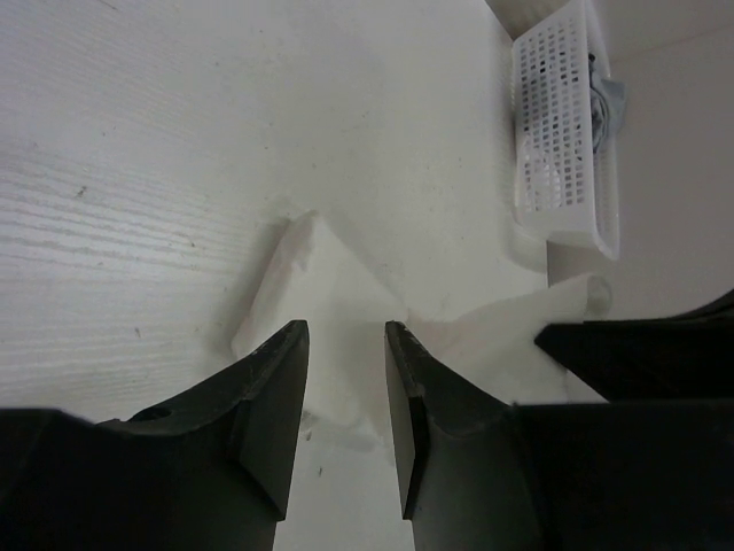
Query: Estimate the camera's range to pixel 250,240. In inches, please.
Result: 10.0 in
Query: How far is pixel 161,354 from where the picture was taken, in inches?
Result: 8.3 in
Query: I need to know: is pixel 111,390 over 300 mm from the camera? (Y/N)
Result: N
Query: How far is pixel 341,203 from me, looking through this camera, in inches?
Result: 12.7 in
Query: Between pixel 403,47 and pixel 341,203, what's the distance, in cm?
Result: 18.3 cm
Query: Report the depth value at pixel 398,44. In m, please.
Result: 0.395 m
